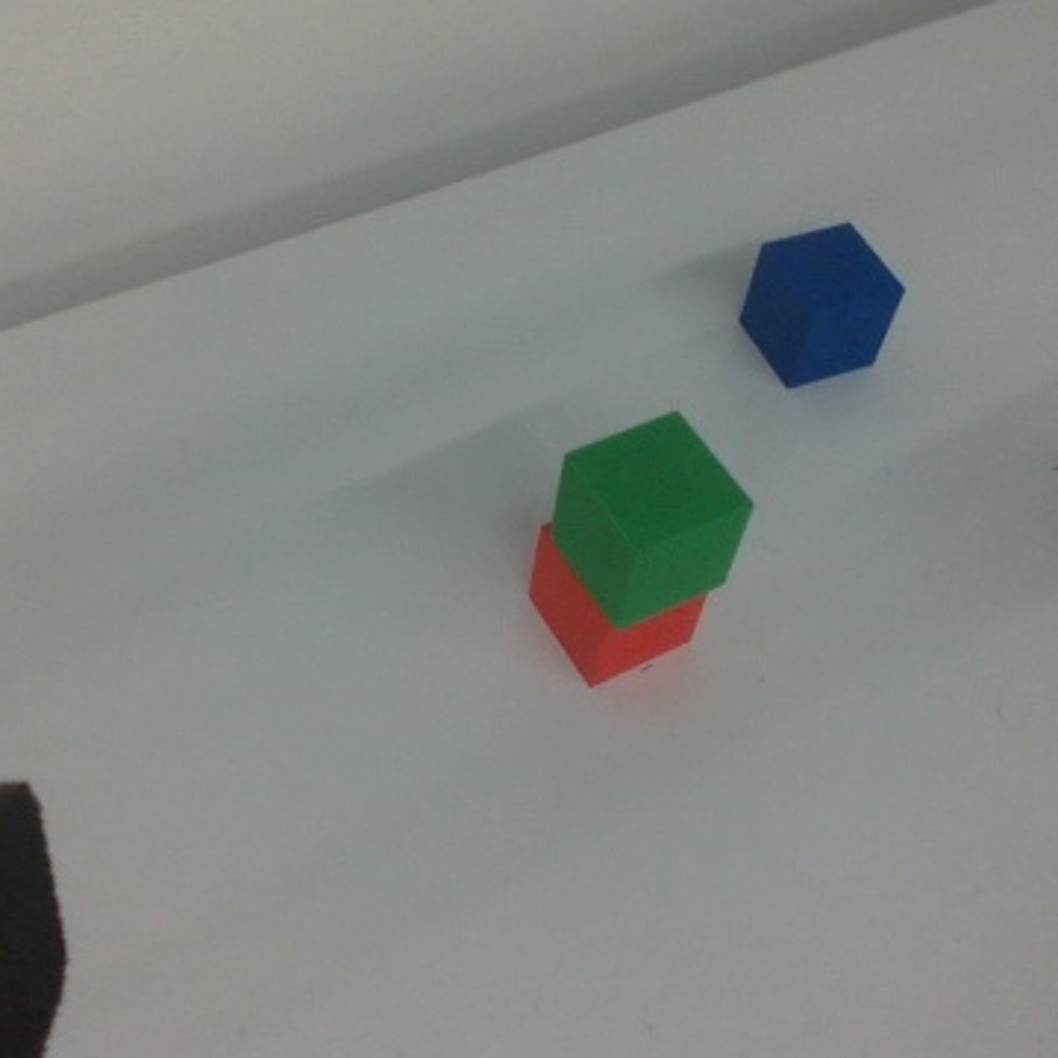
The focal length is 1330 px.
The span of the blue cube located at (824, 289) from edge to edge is 76 mm.
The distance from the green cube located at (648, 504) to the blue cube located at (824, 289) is 206 mm.
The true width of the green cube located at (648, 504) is 69 mm.
